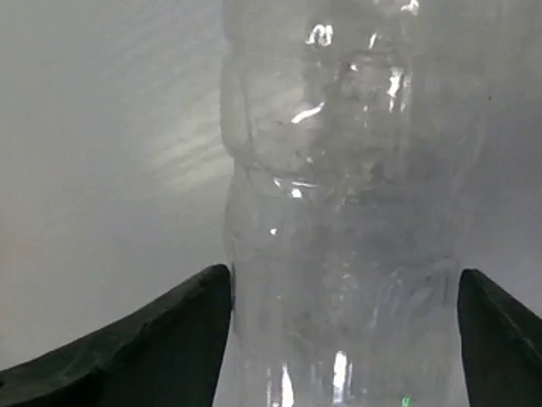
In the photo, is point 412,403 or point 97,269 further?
point 97,269

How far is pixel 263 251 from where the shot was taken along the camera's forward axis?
197mm

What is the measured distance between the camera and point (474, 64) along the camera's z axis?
16.0 centimetres

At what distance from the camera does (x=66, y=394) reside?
0.077 meters

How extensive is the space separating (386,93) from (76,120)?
0.110 metres

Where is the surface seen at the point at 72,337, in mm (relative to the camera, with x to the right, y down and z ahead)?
(-76, 52, 244)

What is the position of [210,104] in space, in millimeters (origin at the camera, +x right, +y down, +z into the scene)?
(-19, -32, 195)

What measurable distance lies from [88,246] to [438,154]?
13.2 centimetres

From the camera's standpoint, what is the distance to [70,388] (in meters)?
0.080

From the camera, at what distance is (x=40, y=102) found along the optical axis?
0.220 meters

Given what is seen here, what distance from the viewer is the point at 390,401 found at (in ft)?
0.637

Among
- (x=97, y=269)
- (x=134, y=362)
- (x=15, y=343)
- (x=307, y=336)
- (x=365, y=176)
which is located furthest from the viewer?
(x=15, y=343)

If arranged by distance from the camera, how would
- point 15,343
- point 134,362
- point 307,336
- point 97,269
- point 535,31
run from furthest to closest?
point 15,343 > point 97,269 > point 307,336 > point 535,31 > point 134,362

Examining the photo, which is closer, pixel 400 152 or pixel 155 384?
pixel 155 384

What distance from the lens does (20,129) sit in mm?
226

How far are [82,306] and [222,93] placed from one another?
10.2 cm

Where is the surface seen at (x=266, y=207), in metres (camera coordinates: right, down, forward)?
(-0.001, 0.001, 0.193)

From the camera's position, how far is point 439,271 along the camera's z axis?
18.0cm

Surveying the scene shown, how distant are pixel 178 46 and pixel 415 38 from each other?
0.076 m

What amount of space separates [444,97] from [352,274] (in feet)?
0.200

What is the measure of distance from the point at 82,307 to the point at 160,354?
0.465ft

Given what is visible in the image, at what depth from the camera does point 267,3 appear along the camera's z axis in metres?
0.178

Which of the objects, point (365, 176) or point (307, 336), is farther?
point (307, 336)
